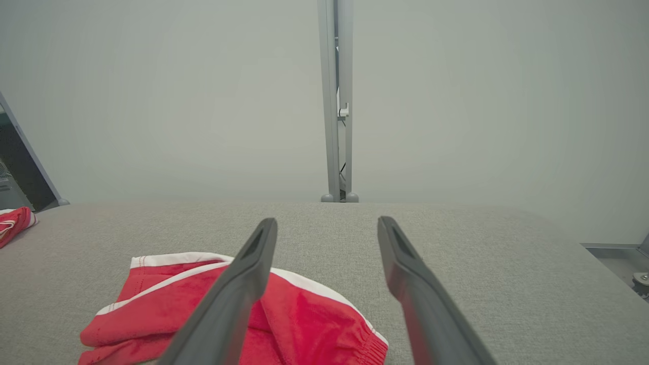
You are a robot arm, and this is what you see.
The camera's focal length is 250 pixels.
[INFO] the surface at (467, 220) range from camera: 402 millimeters
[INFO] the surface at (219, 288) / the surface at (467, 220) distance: 422 millimeters
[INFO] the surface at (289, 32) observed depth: 574 millimeters
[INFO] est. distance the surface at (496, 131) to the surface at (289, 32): 566 millimeters
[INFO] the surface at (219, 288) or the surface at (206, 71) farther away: The surface at (206, 71)
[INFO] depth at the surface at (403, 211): 432 millimeters
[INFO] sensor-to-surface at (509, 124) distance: 619 millimeters
